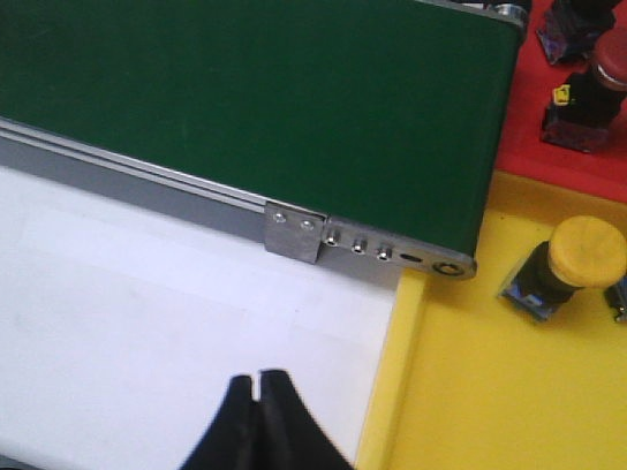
To put the yellow tray near column 495, row 440 at the image centre by sliding the object itself, should it move right or left?
[1] right [2] left
Answer:
[2]
In the camera's view, which direction should the gripper travel to get farther from the yellow button near column 587, row 254, left or right?
[1] left [2] right
Answer:
[1]
